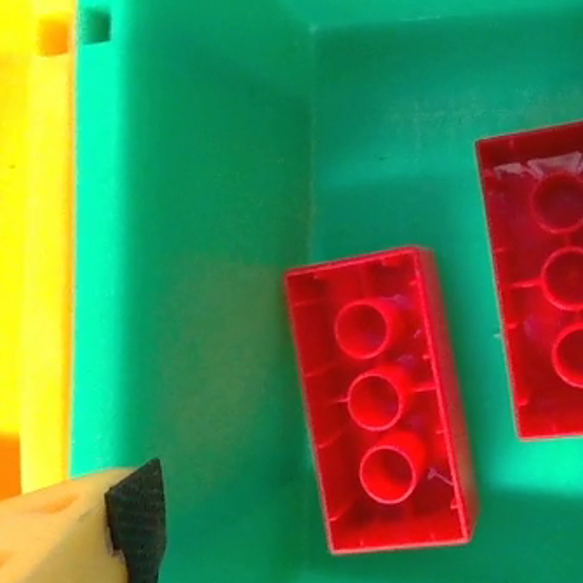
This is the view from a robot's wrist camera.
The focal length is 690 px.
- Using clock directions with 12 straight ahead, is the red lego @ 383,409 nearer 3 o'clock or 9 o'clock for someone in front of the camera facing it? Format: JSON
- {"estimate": "9 o'clock"}
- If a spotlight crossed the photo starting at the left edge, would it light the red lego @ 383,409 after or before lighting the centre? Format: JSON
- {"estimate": "after"}
